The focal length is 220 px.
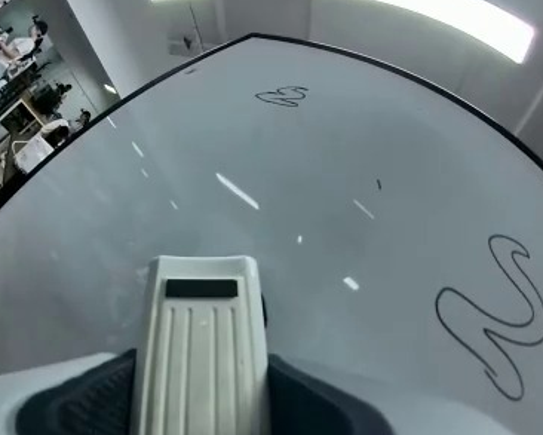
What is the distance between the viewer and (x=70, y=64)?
9.322ft

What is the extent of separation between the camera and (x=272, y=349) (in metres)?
0.134

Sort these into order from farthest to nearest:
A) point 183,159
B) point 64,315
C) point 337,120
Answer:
point 337,120 → point 183,159 → point 64,315

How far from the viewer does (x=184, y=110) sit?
289 mm

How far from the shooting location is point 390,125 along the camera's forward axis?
0.860ft

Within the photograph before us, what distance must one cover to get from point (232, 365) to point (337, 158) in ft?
0.682

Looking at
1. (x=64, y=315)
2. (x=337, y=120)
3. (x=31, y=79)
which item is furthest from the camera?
(x=31, y=79)

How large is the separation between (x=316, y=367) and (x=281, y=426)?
0.073m

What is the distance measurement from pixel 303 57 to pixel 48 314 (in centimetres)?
52.5

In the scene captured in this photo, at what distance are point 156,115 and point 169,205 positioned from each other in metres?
0.185

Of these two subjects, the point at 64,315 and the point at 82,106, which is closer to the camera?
the point at 64,315

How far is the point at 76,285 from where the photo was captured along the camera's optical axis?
148 millimetres

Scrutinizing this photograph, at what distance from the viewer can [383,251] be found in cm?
17.5

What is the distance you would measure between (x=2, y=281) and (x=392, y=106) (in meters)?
0.551

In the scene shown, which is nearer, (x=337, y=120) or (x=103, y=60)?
(x=337, y=120)

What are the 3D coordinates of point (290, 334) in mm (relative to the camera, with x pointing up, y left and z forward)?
(-77, -15, 140)

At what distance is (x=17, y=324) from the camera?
4.60 inches

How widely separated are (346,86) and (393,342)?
0.316 m

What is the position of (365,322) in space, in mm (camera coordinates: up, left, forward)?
(-69, -67, 146)

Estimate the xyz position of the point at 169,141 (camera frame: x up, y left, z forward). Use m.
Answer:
(0.096, 0.120, 0.251)

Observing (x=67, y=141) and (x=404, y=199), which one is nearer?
(x=404, y=199)

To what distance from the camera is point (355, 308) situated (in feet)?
0.497

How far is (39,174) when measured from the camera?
24.4 cm
